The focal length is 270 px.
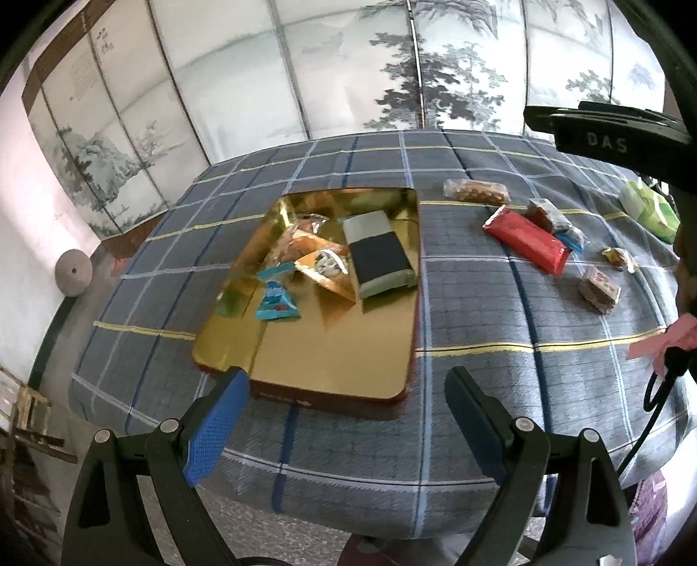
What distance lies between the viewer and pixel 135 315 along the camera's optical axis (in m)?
0.313

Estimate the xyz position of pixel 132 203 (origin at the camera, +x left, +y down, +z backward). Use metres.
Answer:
(1.371, -0.586, -1.230)

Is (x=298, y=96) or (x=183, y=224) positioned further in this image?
(x=298, y=96)

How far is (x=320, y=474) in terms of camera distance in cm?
16.5

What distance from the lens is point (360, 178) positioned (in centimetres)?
41.3

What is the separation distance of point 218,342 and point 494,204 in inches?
14.93

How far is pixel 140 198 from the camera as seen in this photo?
121.5 cm

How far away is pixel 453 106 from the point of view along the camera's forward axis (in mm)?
807

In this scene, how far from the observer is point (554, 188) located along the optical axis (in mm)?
328

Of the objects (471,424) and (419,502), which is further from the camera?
(419,502)

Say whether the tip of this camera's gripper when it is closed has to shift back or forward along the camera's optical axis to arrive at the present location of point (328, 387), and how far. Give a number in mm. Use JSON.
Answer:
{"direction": "forward", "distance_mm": 79}

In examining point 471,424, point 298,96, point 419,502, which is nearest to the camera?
point 471,424

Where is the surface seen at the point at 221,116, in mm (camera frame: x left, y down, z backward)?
(551, -783, -882)

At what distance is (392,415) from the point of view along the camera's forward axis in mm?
183

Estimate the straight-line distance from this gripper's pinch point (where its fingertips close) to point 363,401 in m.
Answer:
0.039

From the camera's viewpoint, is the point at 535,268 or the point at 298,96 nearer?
the point at 535,268

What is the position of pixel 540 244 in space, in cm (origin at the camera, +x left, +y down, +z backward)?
(-22.1, -5.9, -24.5)

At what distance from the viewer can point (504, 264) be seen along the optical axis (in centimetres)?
25.3

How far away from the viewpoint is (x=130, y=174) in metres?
1.073

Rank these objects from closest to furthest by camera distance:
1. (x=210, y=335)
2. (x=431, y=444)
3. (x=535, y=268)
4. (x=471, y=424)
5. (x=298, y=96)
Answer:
1. (x=471, y=424)
2. (x=431, y=444)
3. (x=210, y=335)
4. (x=535, y=268)
5. (x=298, y=96)

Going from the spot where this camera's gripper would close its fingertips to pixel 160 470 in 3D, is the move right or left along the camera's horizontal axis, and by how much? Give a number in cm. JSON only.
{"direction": "left", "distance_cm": 4.9}

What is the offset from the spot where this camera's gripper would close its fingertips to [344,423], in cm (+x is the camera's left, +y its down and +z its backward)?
(0.2, 6.3, -5.8)

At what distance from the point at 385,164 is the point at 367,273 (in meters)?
0.284

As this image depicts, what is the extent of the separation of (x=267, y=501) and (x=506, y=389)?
0.676 ft

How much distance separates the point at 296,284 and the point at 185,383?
16.3 cm

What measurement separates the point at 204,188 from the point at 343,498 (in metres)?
0.668

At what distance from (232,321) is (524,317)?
285 millimetres
